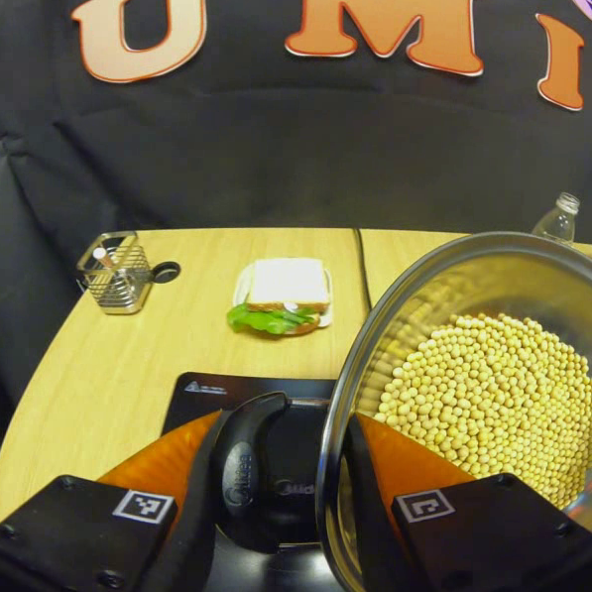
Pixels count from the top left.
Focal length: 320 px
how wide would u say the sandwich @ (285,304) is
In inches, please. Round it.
I'd put it at 4 in.
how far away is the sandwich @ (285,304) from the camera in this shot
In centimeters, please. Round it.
38 cm from the camera.
